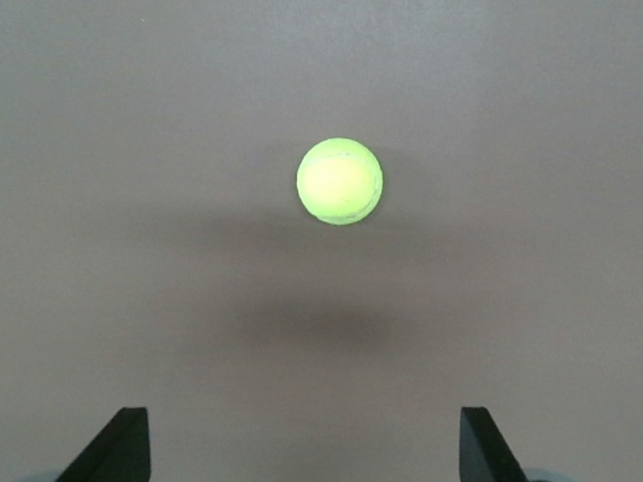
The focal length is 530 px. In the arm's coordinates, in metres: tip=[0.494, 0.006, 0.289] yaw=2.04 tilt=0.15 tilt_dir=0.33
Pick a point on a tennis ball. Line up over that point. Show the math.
Tennis ball: at (339, 177)
Spot straight below the gripper: (332, 221)
Error right in the picture ≈ 0.007 m
Error up in the picture ≈ 0.036 m
Picture right, in the arm's axes = (cos(yaw), sin(yaw)) = (cos(2.04), sin(2.04)) = (-0.452, 0.892)
Picture up, in the arm's axes = (-sin(yaw), cos(yaw)) = (-0.892, -0.452)
Move = error right · picture right + error up · picture up = 0.007 · (-0.452, 0.892) + 0.036 · (-0.892, -0.452) = (-0.035, -0.010) m
Target = tip + move = (0.494, 0.006) + (-0.035, -0.010) = (0.459, -0.004) m
Length of the move = √((-0.035)² + (-0.010)²) = 0.036 m
Lined up to begin with (within 0.02 m)? 0.036 ≥ 0.02, so no
